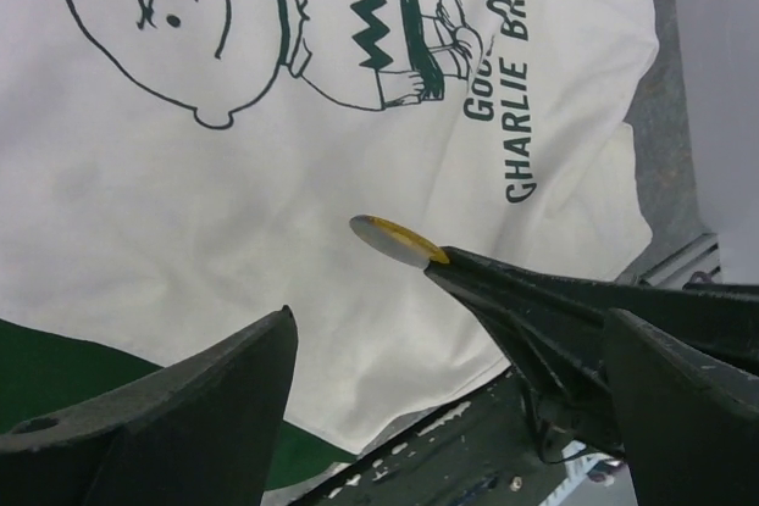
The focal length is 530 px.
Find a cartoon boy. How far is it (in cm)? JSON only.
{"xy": [198, 26], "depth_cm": 23.0}
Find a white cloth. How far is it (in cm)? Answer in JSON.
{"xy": [158, 171], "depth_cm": 21.4}
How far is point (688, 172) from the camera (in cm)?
60.4
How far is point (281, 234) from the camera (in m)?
0.245
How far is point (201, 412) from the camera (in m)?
0.092
